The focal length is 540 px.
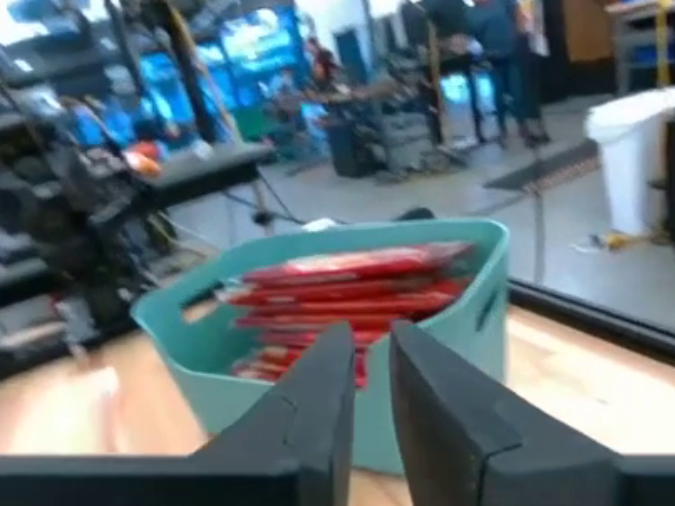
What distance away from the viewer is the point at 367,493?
351 mm

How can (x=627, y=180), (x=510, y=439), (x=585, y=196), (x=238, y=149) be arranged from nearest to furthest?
(x=510, y=439) < (x=238, y=149) < (x=627, y=180) < (x=585, y=196)

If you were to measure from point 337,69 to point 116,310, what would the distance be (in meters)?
4.660

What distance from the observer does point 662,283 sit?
2086 mm

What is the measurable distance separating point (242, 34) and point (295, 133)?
3.366 feet

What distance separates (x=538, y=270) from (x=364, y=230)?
2155mm

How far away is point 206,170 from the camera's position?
1053 mm

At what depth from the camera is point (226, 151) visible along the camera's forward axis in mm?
1117

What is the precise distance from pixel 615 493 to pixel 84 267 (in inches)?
28.44

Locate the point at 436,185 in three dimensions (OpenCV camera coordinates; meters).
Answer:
(0.767, -0.530, 4.232)

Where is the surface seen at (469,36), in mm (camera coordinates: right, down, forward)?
(1047, -1720, 4278)

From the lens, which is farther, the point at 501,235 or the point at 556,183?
the point at 556,183

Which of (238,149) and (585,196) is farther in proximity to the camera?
(585,196)

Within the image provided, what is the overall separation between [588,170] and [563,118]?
1.658 m

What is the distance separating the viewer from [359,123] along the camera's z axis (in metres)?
4.944

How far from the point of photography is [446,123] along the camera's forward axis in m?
4.772

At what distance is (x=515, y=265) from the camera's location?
2.559 metres

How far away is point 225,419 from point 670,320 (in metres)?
1.886

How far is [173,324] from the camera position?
18.09 inches

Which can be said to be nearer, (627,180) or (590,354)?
(590,354)

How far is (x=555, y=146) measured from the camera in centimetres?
445.4

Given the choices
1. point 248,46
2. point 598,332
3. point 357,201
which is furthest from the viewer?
point 248,46

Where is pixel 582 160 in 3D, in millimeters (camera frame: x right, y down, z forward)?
(1764, -673, 3923)
